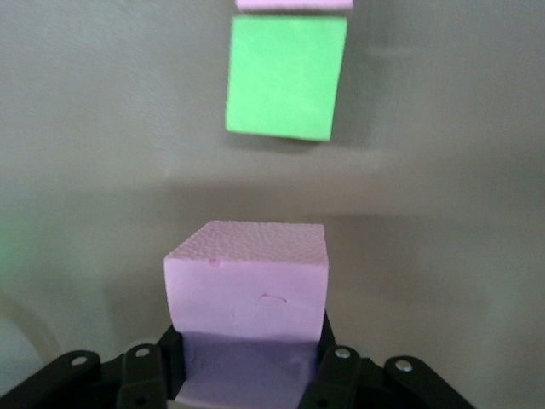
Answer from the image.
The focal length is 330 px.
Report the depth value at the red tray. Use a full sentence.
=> I can't spot any red tray.
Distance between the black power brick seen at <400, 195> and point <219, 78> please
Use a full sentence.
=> I don't see a black power brick.
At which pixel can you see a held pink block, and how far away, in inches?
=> <247, 285>, 4.3 inches
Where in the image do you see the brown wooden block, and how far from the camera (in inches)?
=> This image doesn't seem to have a brown wooden block in it.
